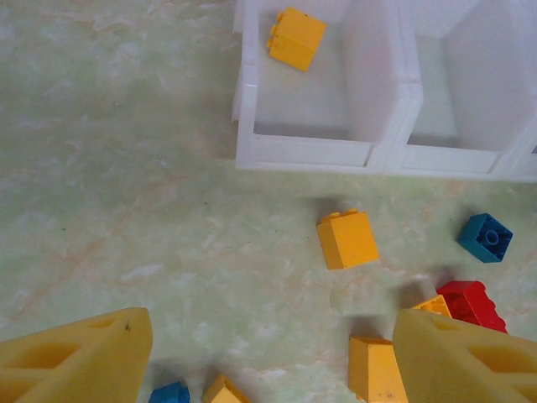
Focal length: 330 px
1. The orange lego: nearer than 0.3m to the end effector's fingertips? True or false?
True
